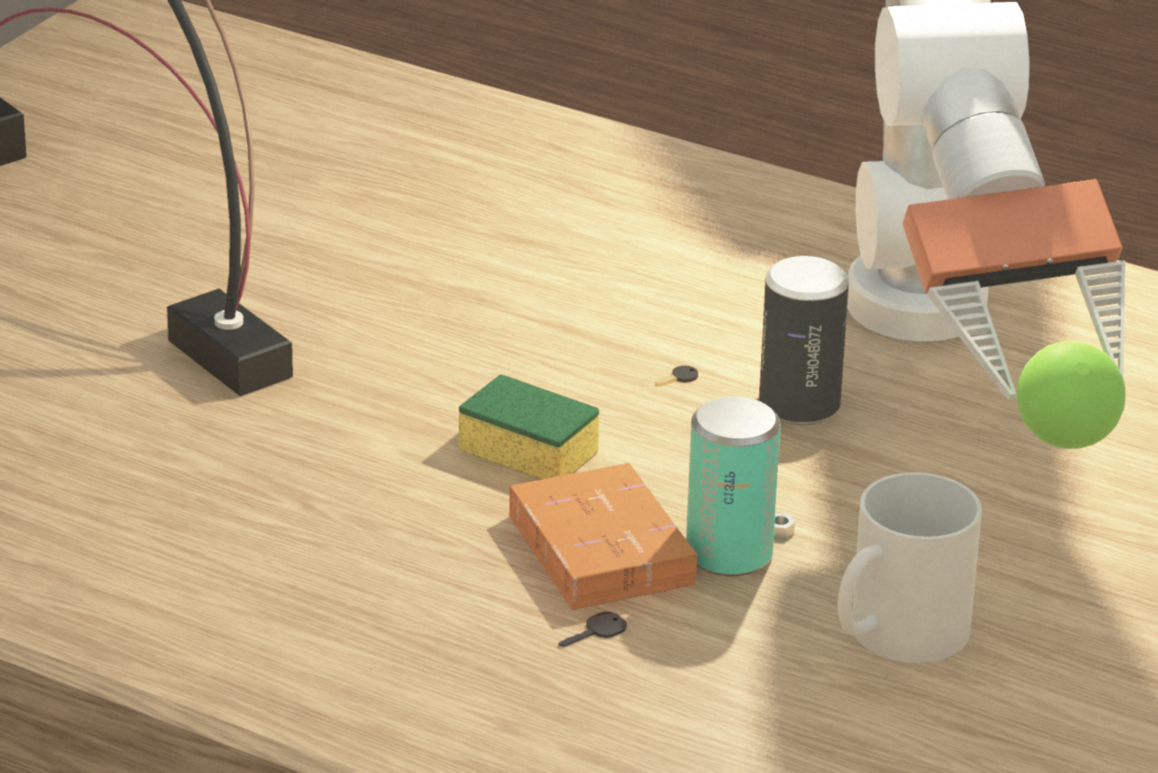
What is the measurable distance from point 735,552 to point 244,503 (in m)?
0.384

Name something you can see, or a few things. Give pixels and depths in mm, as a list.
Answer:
- can (733, 485): 2640 mm
- nut (783, 526): 2727 mm

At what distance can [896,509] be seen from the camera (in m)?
2.626

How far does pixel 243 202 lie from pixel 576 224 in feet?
1.171

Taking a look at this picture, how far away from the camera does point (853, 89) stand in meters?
4.748

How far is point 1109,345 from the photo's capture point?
8.417 feet

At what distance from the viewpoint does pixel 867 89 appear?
15.580 ft

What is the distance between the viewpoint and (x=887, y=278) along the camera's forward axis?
299.4 centimetres

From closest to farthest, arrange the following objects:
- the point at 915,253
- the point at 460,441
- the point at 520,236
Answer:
the point at 915,253
the point at 460,441
the point at 520,236

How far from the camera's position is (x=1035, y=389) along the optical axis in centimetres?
251.3

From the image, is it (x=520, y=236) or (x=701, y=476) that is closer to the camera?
(x=701, y=476)

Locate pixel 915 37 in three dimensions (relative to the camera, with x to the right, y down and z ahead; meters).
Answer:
(0.248, -0.257, 2.645)

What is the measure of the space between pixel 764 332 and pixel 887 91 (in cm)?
25.5

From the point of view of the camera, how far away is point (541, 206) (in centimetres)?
317.4

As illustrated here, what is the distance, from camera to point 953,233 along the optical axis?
8.502ft

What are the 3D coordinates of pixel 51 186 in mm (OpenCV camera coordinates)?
(-468, -178, 3188)

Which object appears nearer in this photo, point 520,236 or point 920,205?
point 920,205

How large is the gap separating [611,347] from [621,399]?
8.3cm
